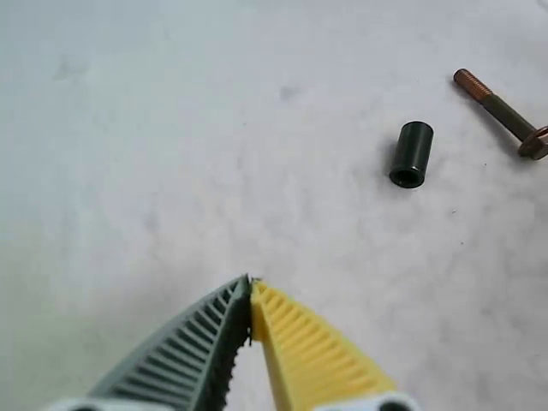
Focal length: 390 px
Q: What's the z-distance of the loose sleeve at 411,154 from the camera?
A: 21 cm
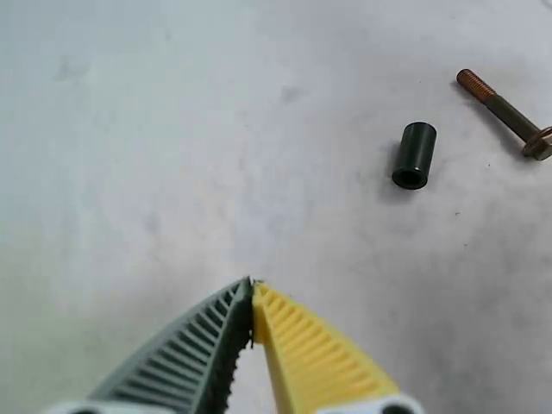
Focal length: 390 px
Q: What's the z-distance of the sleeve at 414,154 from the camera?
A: 21 cm
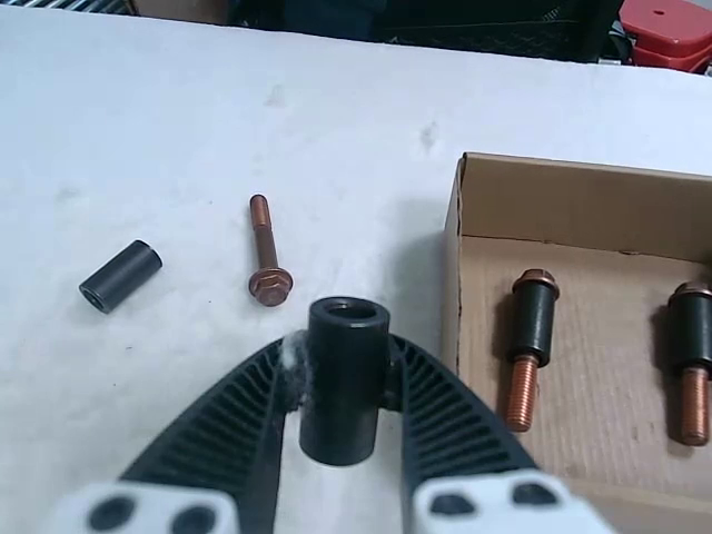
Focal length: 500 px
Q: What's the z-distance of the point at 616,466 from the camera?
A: 19 cm
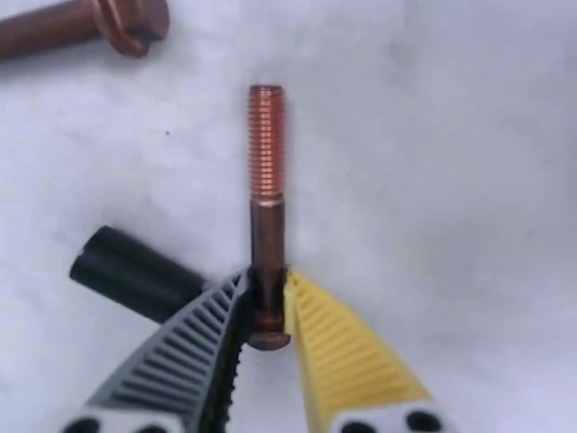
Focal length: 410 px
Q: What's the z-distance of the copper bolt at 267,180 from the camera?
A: 11 cm
